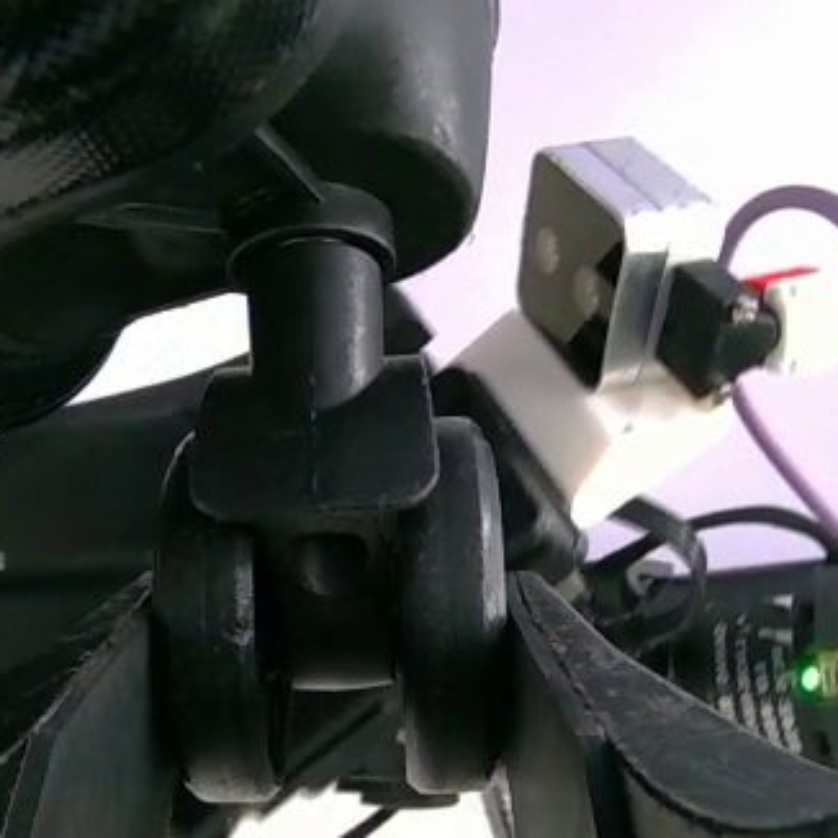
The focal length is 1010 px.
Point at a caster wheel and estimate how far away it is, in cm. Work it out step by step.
Position in the image: (230, 651)
Edge pixels: (157, 629), (254, 620)
Span in pixels = √((254 − 157)² + (629 − 620)²) = 97 px
Actual span ≈ 1.2 cm
Distance = focal length × actual span ÷ span in pixels = 1010 × 1.2 ÷ 97 = 12.5 cm
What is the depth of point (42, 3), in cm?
8.4
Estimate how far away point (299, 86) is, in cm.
10.2
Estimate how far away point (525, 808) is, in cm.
12.0
